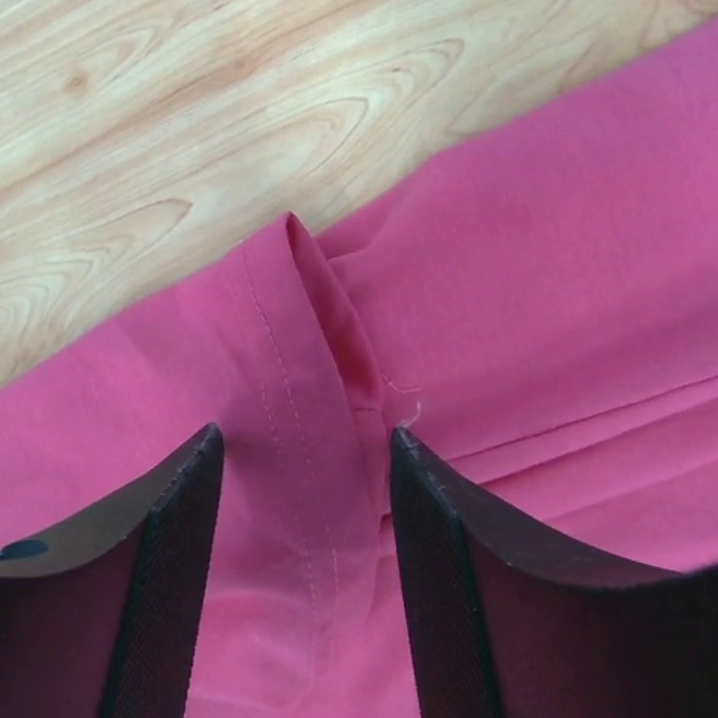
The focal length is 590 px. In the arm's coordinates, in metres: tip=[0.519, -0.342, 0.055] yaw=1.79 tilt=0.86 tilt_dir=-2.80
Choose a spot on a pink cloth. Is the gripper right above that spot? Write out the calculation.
Pink cloth: at (554, 302)
Where the gripper would land: (304, 443)
Error right in the image ≈ 0.067 m
Error up in the image ≈ 0.036 m
Image right, in the arm's axes = (cos(yaw), sin(yaw)) = (cos(1.79), sin(1.79)) = (-0.217, 0.976)
Image up, in the arm's axes = (-sin(yaw), cos(yaw)) = (-0.976, -0.217)
Move = error right · image right + error up · image up = 0.067 · (-0.217, 0.976) + 0.036 · (-0.976, -0.217) = (-0.050, 0.058) m
Target = tip + move = (0.519, -0.342) + (-0.050, 0.058) = (0.469, -0.284) m
Length of the move = √((-0.050)² + 0.058²) = 0.077 m
Lined up (within 0.02 m)? 0.077 ≥ 0.02, so no
